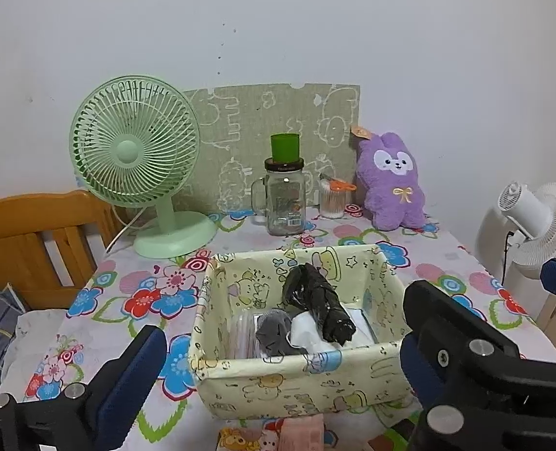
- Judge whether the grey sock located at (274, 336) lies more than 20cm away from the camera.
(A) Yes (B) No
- (A)
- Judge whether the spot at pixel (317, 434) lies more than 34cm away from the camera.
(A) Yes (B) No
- (B)
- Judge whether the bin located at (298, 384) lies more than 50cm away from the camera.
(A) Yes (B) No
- (B)
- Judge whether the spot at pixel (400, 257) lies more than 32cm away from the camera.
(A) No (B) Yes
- (B)
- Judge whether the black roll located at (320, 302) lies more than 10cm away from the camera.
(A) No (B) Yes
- (B)
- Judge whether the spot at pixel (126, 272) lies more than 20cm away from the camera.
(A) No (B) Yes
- (B)
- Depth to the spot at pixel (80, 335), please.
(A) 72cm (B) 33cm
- (B)
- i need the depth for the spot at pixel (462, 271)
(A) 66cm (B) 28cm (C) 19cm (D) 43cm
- (D)
